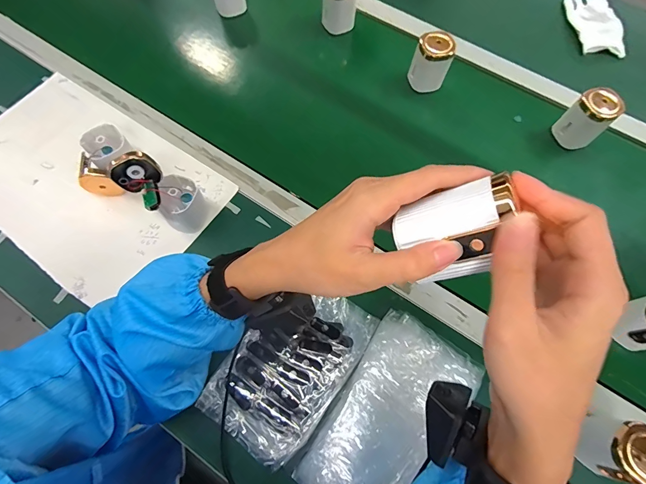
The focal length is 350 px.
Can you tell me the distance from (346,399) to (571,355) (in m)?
0.261

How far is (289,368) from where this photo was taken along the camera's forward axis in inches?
16.32

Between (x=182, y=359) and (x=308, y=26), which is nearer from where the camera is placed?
(x=182, y=359)

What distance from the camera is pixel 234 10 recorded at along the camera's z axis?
26.18 inches

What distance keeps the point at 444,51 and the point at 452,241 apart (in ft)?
1.556

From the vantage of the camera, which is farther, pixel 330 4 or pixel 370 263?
pixel 330 4

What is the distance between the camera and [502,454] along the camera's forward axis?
0.221 meters

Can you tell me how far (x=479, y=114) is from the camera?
0.620 meters

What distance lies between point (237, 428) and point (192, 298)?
7.78 inches

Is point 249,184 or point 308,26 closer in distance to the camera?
point 249,184

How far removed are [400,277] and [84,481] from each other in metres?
0.303

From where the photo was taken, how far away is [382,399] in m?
0.392

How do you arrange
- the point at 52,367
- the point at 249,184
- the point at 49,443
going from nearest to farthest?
the point at 49,443
the point at 52,367
the point at 249,184

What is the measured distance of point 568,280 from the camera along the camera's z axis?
0.204 m

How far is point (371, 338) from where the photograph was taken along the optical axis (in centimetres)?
42.7

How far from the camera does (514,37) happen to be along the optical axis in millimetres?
710

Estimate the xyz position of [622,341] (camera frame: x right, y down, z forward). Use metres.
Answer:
(0.384, 0.129, 0.454)

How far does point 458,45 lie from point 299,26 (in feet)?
0.982

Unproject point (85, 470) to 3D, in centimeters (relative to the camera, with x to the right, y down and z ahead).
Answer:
(-19.8, 19.1, 27.8)

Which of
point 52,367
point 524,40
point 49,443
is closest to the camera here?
point 49,443

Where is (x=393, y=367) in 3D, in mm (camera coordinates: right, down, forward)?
(82, 148, 405)

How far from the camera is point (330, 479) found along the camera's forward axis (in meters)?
0.362

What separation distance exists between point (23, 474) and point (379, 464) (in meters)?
0.312
